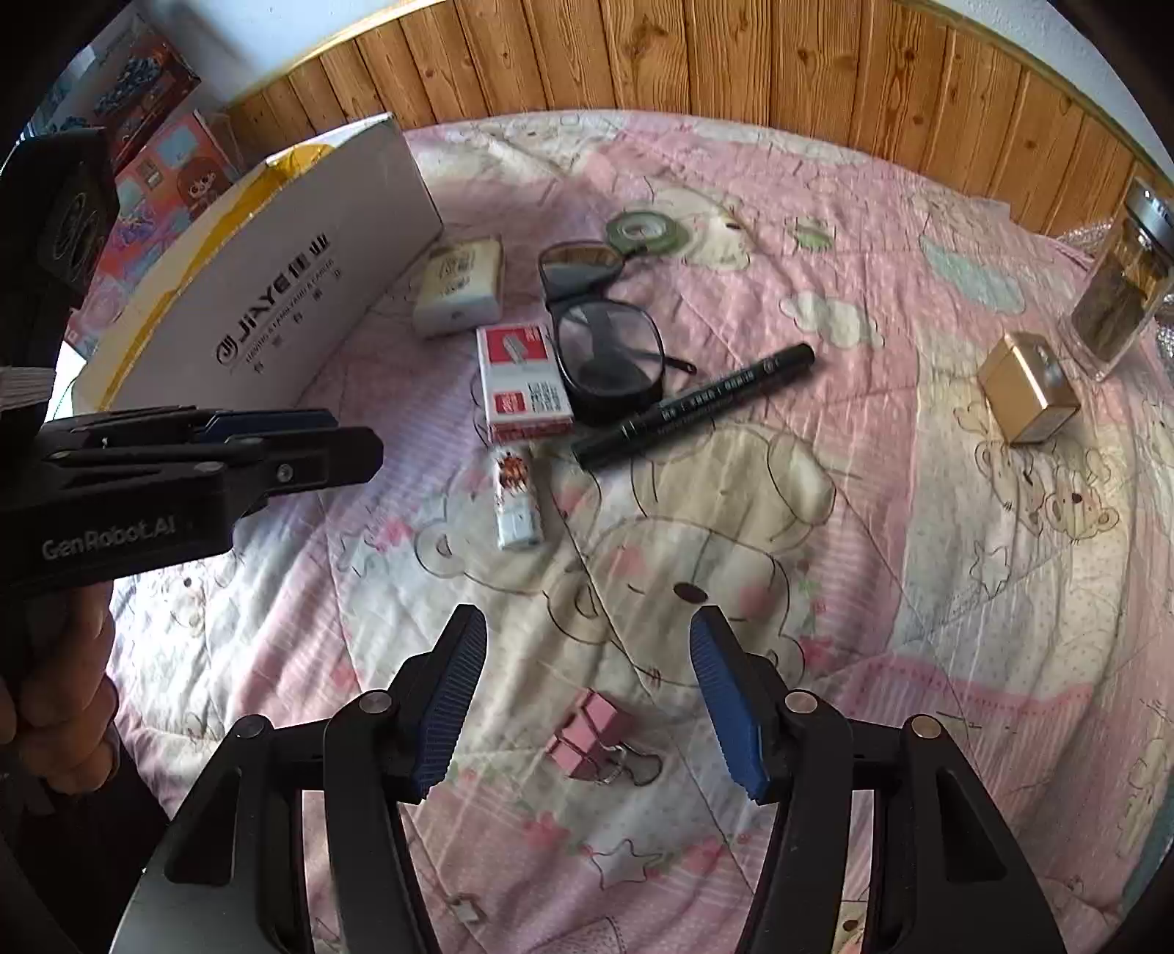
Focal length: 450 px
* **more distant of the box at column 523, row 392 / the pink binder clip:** box
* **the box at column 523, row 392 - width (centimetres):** 3.7
